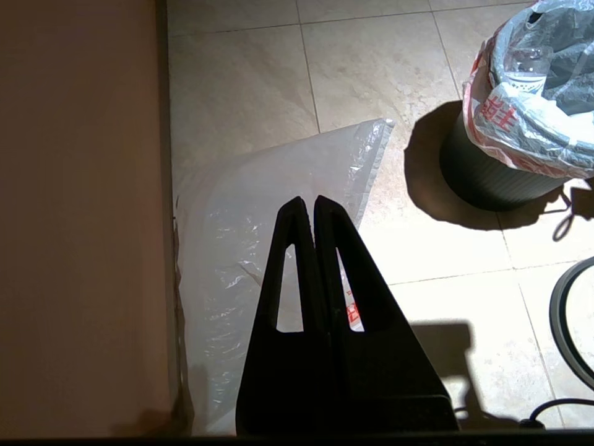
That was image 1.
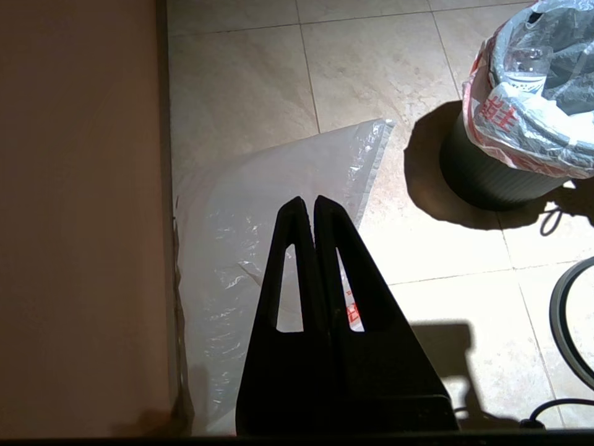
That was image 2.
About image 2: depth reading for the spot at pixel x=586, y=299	73.5 cm
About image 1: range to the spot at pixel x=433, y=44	96.4 cm
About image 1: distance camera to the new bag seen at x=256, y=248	47.8 cm
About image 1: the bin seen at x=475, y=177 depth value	71.6 cm
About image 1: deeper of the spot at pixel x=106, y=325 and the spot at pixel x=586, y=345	the spot at pixel x=586, y=345
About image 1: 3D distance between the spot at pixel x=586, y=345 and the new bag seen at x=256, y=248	61.2 cm
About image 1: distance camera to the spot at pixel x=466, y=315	71.8 cm
